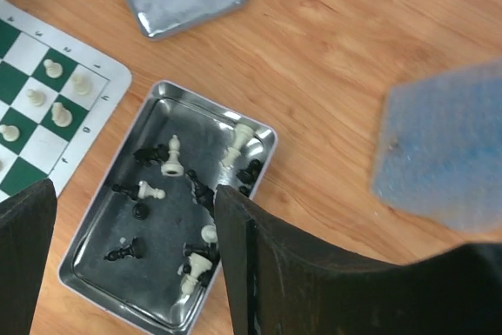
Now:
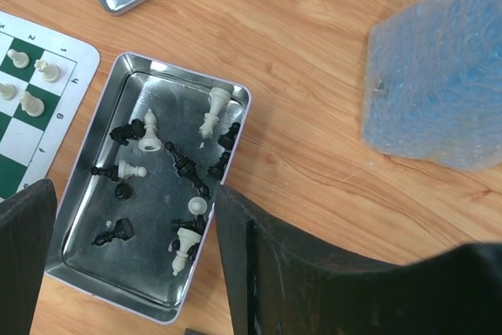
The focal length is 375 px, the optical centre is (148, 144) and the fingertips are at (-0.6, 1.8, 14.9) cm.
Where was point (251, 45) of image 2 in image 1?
[277, 88]
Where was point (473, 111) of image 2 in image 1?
[483, 183]
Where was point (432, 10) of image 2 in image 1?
[453, 86]
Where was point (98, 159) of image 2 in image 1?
[120, 177]
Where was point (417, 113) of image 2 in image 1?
[430, 176]
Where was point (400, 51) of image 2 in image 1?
[418, 116]
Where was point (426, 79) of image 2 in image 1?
[443, 147]
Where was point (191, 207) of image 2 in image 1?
[204, 235]
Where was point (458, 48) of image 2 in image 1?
[477, 125]
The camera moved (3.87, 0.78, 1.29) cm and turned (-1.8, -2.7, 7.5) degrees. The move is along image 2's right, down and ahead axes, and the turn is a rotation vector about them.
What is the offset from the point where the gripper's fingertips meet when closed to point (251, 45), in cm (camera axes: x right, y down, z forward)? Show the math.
In image 1: (277, 88)
Lens distortion: small
With the camera's turn undone = (277, 88) rotated by (1.8, 2.7, -7.5) degrees = (288, 57)
Shift in x = 288 − 251 = 37 px
Pixels from centre = 288 − 148 = 140 px
Depth = (focal length × move right − pixels from centre × move ahead) / shift = (375 × 3.87 − 140 × 1.29) / 37 = (1451.25 − 180.6) / 37 = 1270.65 / 37 = 34.3 cm
Right of the camera = (x − centre x) × depth / focal length = (251 − 148) × 34.3 / 375 = 9.4 cm
Down from the camera = (y − centre y) × depth / focal length = (45 − 144) × 34.3 / 375 = -9.1 cm
Offset = (right, down, depth) − fingertips = (9.4, -9.1, 34.3) − (-0.6, 1.8, 14.9) = (10.0, -10.9, 19.4) cm
Between the fingers? no
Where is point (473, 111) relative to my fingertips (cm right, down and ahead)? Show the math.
In image 1: (483, 183)
Lens distortion: small
With the camera's turn undone = (483, 183) rotated by (1.8, 2.7, -7.5) degrees = (517, 126)
Shift in x = 517 − 473 = 44 px
Pixels from centre = 517 − 148 = 369 px
Depth = (focal length × move right − pixels from centre × move ahead) / shift = (375 × 3.87 − 369 × 1.29) / 44 = (1451.25 − 476.01) / 44 = 975.24 / 44 = 22.2 cm
Right of the camera ≈ 19.5 cm
Down from the camera ≈ -2.0 cm
Offset = (right, down, depth) − fingertips = (19.5, -2.0, 22.2) − (-0.6, 1.8, 14.9) = (20.1, -3.8, 7.3) cm
Between the fingers? no
